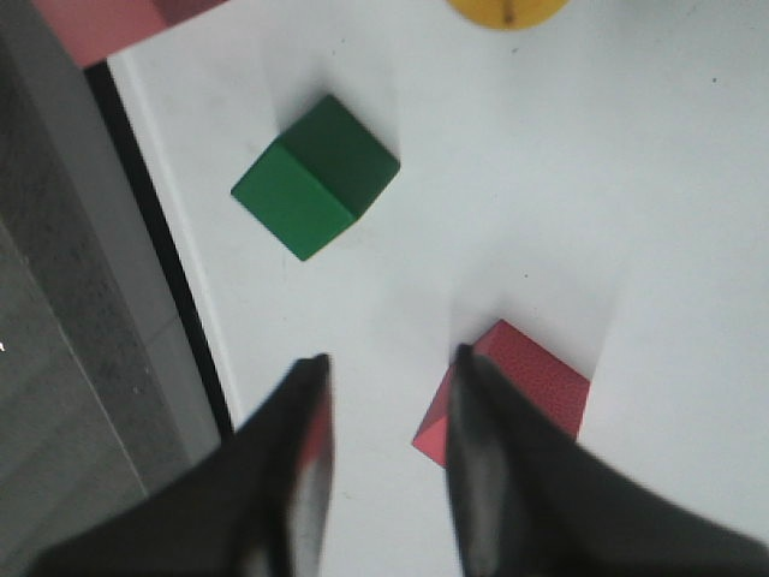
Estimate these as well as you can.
Width across the green cube, please. 63mm
What is the distance between the camera and the green cube? 243mm
